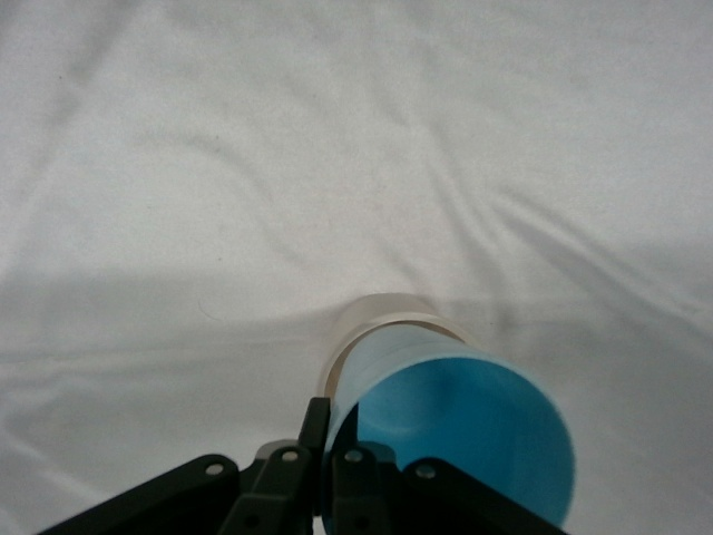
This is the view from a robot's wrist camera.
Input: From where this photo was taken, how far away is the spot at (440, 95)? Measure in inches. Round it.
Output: 11 inches
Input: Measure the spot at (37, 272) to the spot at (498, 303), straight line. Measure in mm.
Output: 318 millimetres
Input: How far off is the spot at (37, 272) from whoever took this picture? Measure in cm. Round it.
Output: 29 centimetres
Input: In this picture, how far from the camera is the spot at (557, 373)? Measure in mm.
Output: 315 millimetres
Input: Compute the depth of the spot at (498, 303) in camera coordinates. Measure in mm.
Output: 307 millimetres
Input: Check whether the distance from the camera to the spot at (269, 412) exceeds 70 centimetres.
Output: no
